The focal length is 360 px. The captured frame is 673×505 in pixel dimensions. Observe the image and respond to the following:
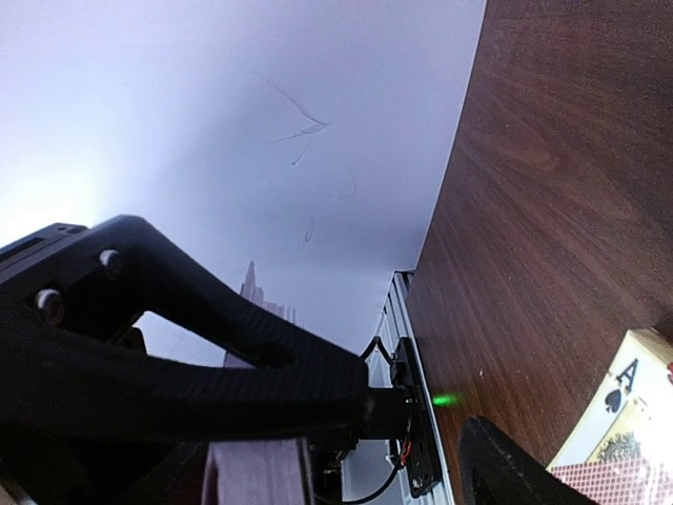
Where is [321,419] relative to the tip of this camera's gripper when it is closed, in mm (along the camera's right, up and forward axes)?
(-5, 25, -35)

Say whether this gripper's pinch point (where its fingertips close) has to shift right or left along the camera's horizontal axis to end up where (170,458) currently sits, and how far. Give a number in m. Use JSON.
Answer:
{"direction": "left", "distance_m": 0.042}

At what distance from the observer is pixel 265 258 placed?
52.3cm

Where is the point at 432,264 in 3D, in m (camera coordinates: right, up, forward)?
(0.105, -0.017, 0.402)

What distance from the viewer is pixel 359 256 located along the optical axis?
52.4cm

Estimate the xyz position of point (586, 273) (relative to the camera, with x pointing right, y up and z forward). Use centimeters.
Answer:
(13.5, -1.3, 16.5)

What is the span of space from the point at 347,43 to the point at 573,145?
27.5 centimetres

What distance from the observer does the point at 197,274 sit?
0.265ft

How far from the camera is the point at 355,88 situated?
0.382 m

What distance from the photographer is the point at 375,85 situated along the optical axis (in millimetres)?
377

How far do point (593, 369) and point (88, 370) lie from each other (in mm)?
205

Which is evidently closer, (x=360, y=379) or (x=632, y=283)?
(x=360, y=379)

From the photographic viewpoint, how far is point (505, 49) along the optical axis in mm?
255

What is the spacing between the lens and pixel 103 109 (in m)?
0.377

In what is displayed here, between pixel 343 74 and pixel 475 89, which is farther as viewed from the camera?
pixel 343 74

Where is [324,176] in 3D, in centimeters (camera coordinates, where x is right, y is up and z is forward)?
(-2.2, 9.4, 45.0)

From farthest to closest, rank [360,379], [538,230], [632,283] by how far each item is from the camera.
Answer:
[538,230] > [632,283] > [360,379]

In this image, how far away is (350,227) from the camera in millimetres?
496

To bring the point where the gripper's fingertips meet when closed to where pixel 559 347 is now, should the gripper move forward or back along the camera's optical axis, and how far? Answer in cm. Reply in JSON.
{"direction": "forward", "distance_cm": 8.7}

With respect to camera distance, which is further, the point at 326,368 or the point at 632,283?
the point at 632,283

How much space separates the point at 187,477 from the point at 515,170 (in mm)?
271

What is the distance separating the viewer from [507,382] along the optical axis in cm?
22.7

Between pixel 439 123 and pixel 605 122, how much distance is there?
0.851 feet

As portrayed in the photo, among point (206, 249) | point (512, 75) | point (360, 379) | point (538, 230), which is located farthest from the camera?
point (206, 249)

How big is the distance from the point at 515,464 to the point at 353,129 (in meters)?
0.398

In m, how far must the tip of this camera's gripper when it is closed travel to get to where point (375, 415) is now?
0.296

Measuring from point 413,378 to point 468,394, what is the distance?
121 mm
